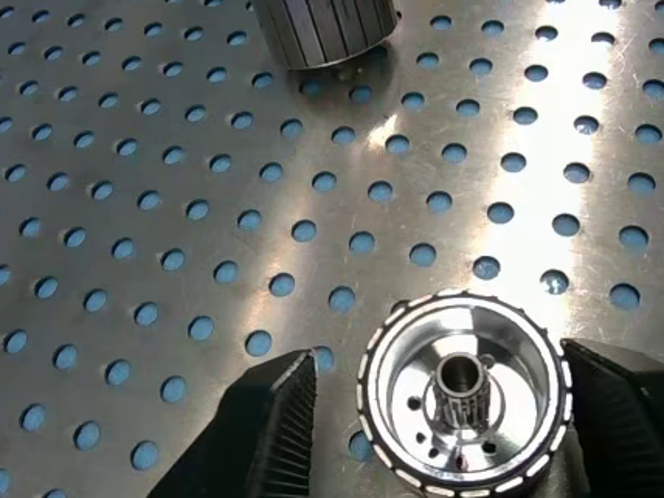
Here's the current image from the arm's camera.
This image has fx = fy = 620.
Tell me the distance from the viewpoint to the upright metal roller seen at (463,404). 0.093 meters
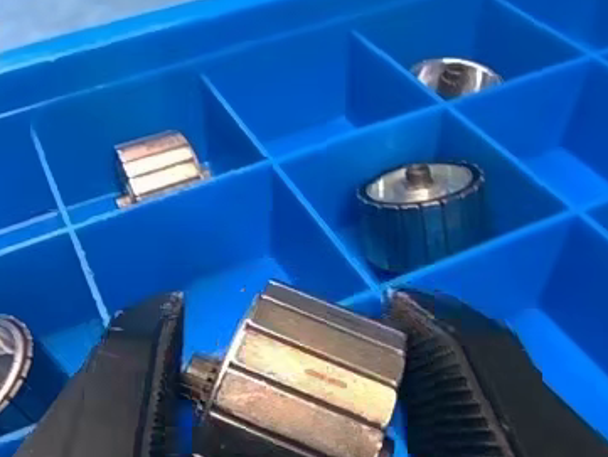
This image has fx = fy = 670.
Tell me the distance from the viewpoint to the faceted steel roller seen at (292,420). 0.080 meters
